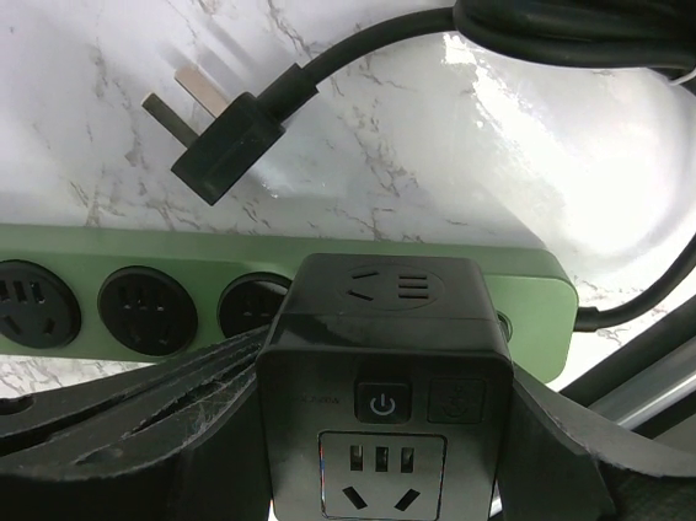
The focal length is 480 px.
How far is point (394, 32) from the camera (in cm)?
15.6
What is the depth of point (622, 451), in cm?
7.4
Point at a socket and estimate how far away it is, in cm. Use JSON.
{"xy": [375, 476], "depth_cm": 12.2}
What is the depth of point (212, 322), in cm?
17.7
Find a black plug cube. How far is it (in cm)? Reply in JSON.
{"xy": [384, 363], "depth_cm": 10.9}
